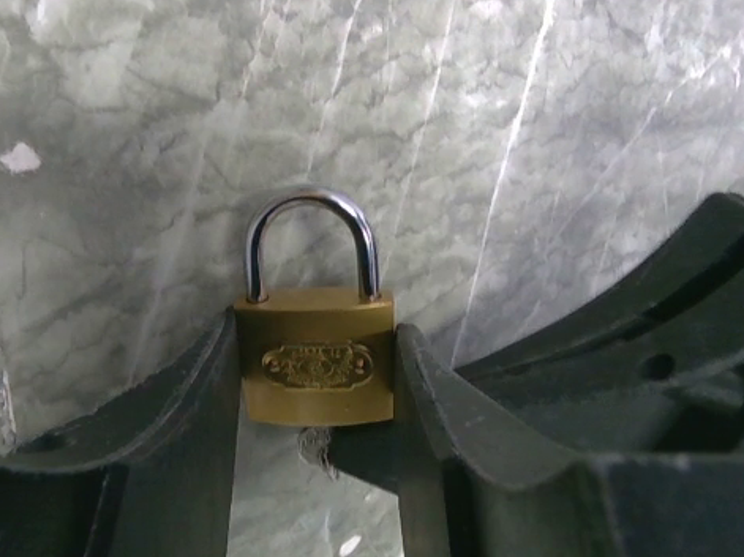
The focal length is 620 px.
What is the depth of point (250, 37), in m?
0.147
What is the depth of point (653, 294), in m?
0.154
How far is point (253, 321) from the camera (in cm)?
14.2
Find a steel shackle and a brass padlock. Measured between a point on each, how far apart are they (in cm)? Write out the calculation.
Steel shackle: at (338, 202), depth ≈ 13.5 cm
Brass padlock: at (313, 344), depth ≈ 14.2 cm
Offset in the image plane ≈ 3.2 cm
Depth offset = 14.2 - 13.5 = 0.7 cm
Distance = √(offset in the image plane² + depth offset²) = √(3.2² + 0.7²) = 3.3 cm
